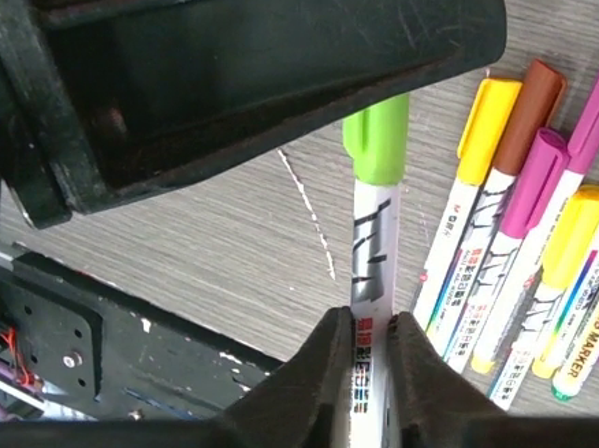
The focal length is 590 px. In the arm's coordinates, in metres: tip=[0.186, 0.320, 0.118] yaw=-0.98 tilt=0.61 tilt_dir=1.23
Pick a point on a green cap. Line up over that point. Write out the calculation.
Green cap: at (376, 124)
Spot straight below the gripper: (467, 210)
Error right in the picture ≈ 0.009 m (measured parallel to the ground, though from here the point appears left of the landing spot)
Error up in the picture ≈ 0.053 m
Picture right, in the arm's axes = (cos(yaw), sin(yaw)) = (cos(-0.98), sin(-0.98)) = (0.557, -0.830)
Picture up, in the arm's axes = (-sin(yaw), cos(yaw)) = (0.830, 0.557)
Move = error right · picture right + error up · picture up = 0.009 · (0.557, -0.830) + 0.053 · (0.830, 0.557) = (0.049, 0.022) m
Goal = tip + move = (0.186, 0.320) + (0.049, 0.022) = (0.235, 0.342) m
Length of the move = √(0.049² + 0.022²) = 0.054 m
Lined up already (within 0.02 m)? 0.054 ≥ 0.02, so no
